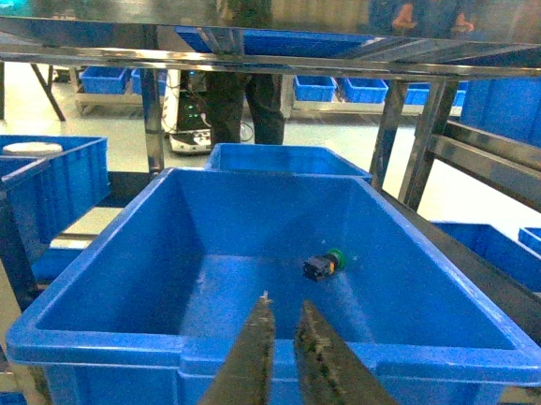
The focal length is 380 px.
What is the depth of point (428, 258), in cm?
37.9
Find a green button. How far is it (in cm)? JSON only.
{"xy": [325, 264], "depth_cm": 65.1}
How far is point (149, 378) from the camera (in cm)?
24.3
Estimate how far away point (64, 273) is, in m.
0.31
